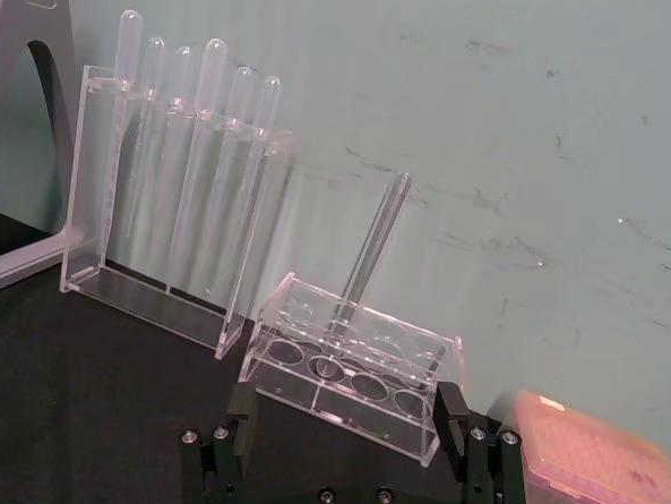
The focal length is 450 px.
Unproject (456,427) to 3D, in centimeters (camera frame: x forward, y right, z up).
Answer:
(14.5, 3.9, -5.7)

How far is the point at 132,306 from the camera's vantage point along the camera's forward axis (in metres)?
0.378

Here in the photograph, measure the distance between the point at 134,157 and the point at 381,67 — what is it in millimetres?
225

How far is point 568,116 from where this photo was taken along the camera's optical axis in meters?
0.318

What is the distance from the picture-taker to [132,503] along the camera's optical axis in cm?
23.5

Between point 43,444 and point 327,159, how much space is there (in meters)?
0.273

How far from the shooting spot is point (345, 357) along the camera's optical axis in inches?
15.51

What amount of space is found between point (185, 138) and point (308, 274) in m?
0.159

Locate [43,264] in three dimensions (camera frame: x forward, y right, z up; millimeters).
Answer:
(385, -258, -11)

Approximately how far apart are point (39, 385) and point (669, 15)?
0.469 m

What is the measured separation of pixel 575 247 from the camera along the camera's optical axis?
344mm

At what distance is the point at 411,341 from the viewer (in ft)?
1.282

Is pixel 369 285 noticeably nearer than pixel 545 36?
No

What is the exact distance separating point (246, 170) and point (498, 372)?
11.04 inches

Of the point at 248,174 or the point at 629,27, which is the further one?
the point at 248,174

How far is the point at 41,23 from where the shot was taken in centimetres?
30.3

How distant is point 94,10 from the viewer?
14.67 inches

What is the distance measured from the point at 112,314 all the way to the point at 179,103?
0.590ft

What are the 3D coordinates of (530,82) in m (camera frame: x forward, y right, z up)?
(0.317, 0.138, 0.120)

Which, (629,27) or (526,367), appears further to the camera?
(526,367)

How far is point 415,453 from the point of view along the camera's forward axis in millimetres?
331
